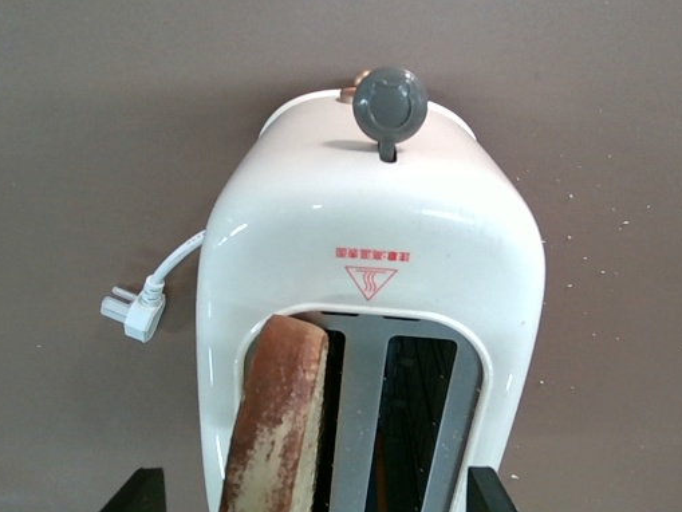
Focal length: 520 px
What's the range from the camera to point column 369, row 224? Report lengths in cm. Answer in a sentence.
The estimated depth of point column 369, row 224 from the camera is 16.4cm.
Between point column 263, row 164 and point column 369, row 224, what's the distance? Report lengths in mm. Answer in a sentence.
The distance of point column 263, row 164 from point column 369, row 224 is about 44mm.
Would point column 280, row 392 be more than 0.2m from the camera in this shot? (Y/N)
N
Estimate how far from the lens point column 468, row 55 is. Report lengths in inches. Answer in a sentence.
In this image, the depth of point column 468, row 55 is roughly 11.7in.
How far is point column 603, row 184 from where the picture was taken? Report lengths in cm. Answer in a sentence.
Point column 603, row 184 is at a depth of 32.5cm.
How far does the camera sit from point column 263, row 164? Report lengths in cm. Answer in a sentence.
The estimated depth of point column 263, row 164 from the camera is 17.9cm.
